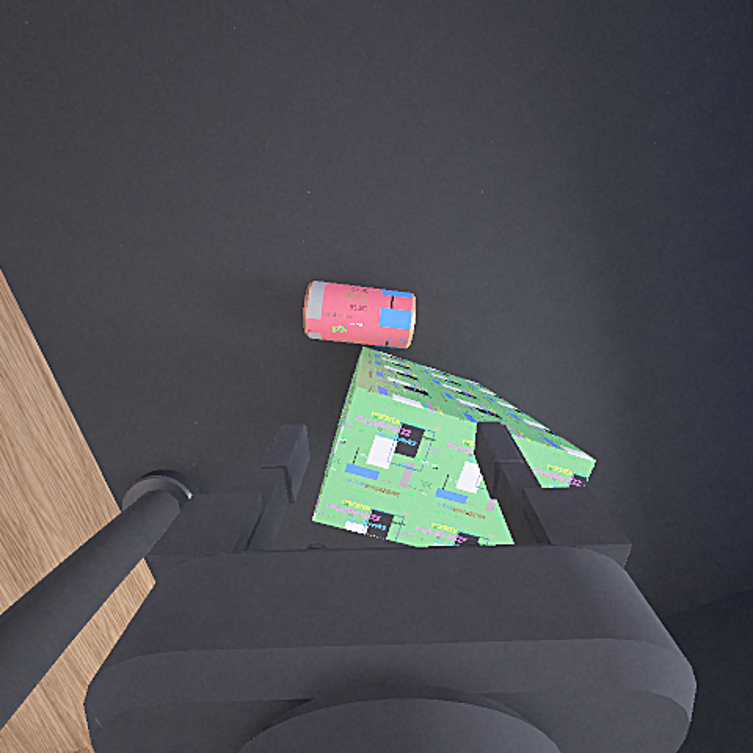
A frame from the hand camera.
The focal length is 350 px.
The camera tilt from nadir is 11°.
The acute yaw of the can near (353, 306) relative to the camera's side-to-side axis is 6°.
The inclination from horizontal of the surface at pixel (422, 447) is 0°.
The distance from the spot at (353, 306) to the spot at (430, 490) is 22.6 cm.
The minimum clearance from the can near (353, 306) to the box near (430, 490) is 0.6 cm.
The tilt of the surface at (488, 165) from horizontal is 0°.
